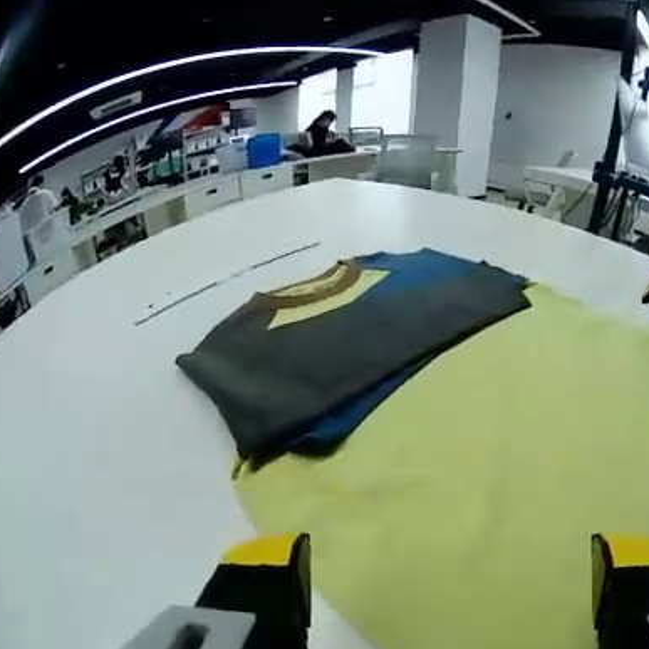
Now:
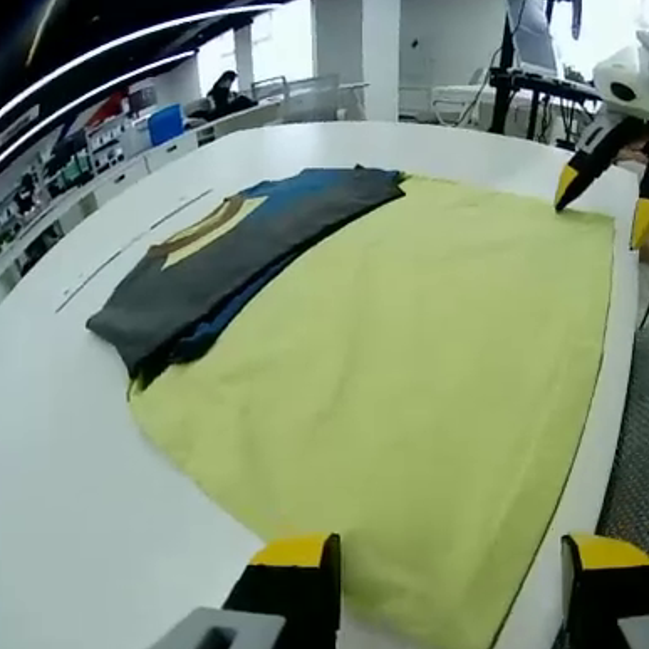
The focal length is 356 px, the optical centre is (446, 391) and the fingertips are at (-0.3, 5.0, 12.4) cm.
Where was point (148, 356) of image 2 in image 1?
[263, 443]
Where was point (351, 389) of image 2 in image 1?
[498, 532]
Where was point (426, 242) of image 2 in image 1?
[561, 372]
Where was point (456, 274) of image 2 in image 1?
[591, 416]
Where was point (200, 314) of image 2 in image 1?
[325, 407]
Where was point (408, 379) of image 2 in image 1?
[550, 529]
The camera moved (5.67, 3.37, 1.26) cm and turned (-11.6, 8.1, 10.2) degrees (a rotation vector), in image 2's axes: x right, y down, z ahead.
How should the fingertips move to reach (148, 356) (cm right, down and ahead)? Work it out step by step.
Match in image 1: (263, 443)
Lens distortion: too large to triangulate
Depth by eye ~ 16.4 cm
Right of the camera ~ -18.8 cm
Down from the camera ~ -2.2 cm
From the fingertips = (right, down, depth) - fingertips = (-18.8, -2.2, 16.4) - (-0.3, 5.0, 12.4) = (-18.5, -7.2, 4.0) cm
If I closed now, would that point be between the fingertips? no
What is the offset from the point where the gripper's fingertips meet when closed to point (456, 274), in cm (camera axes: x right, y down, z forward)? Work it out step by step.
Match in image 1: (591, 416)
Lens distortion: too large to triangulate
Depth by eye ~ 23.2 cm
Right of the camera ~ 0.7 cm
Down from the camera ~ -7.9 cm
From the fingertips = (right, down, depth) - fingertips = (0.7, -7.9, 23.2) - (-0.3, 5.0, 12.4) = (1.0, -12.9, 10.8) cm
If I closed now, would that point be between the fingertips? no
